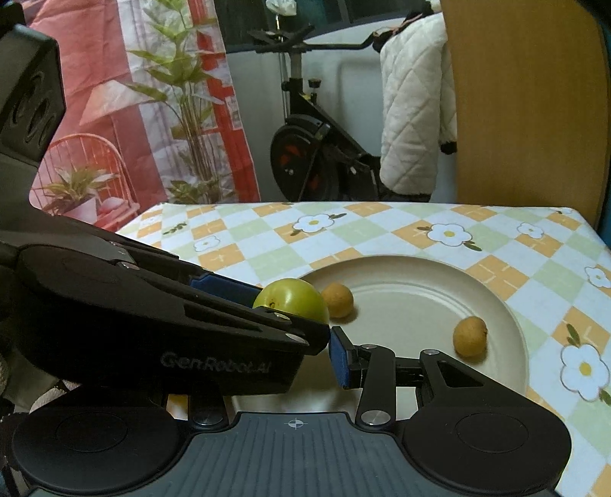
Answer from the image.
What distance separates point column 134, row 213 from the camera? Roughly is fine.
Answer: Approx. 90 cm
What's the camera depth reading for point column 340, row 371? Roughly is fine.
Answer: Approx. 11 cm
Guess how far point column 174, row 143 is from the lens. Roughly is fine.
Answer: Approx. 90 cm
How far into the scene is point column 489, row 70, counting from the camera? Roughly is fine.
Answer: Approx. 30 cm
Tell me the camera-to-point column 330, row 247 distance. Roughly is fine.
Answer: Approx. 32 cm
